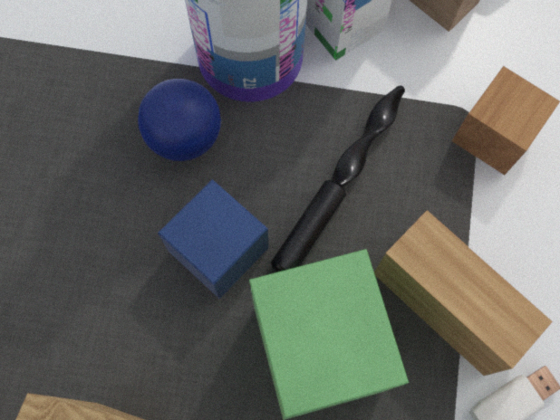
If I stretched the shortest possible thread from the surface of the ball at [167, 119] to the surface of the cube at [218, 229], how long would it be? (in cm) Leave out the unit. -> 2.0
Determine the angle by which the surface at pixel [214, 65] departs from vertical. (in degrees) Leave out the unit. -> 0
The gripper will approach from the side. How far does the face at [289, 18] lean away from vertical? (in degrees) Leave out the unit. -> 0
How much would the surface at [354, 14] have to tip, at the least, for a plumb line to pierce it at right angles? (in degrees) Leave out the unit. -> 90
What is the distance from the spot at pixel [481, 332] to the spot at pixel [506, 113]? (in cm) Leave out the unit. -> 10.7
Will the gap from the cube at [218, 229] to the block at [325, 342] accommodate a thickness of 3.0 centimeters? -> No.
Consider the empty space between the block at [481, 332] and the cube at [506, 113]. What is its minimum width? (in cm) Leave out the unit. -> 5.6
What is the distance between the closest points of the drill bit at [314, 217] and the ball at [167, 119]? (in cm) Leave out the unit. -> 5.5
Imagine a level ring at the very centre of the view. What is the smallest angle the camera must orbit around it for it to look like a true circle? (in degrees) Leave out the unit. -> 18
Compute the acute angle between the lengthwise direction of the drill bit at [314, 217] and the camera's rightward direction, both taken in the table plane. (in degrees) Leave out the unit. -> 57
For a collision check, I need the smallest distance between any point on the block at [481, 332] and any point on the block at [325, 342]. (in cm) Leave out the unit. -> 1.3
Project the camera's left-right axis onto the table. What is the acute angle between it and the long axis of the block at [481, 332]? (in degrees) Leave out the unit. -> 45
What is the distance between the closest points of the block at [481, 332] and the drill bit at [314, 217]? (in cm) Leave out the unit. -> 3.1
